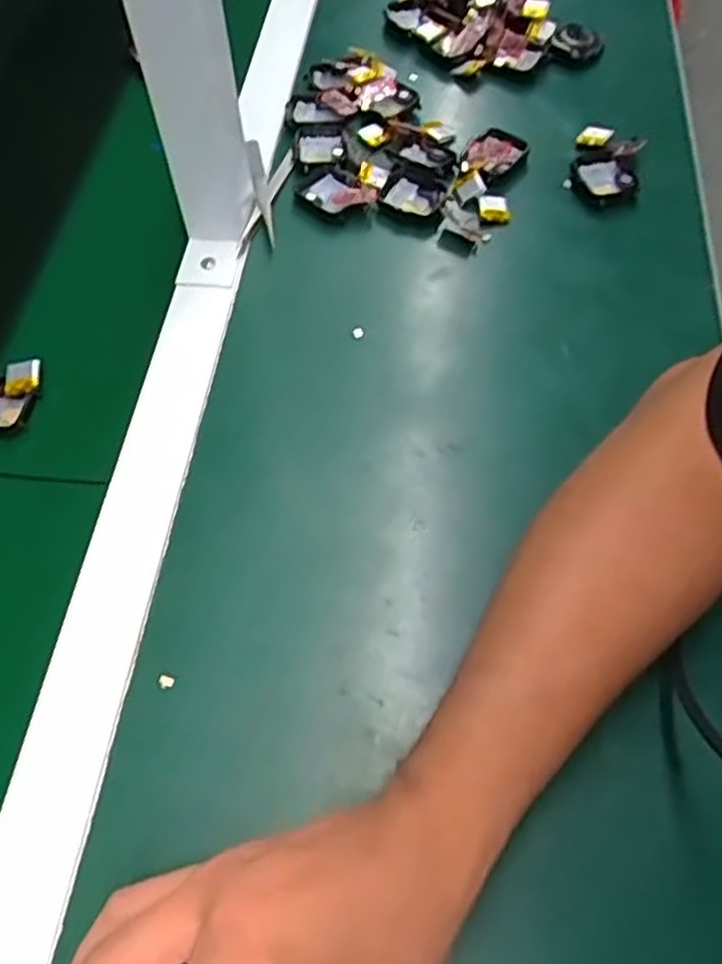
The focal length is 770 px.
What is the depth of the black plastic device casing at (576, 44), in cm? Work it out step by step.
Endpoints: (548, 45), (604, 45)
Actual size ≈ 4.4 cm
Size in the image = 604 − 548 = 56 px
Distance from the camera = focal length × actual size / size in the image = 770 × 4.4 / 56 = 60.5 cm
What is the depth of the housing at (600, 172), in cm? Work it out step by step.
Endpoints: (612, 129), (593, 207)
Actual size ≈ 5.7 cm
Size in the image = √((612 − 593)² + (207 − 129)²) = 80 px
Distance from the camera = focal length × actual size / size in the image = 770 × 5.7 / 80 = 54.9 cm
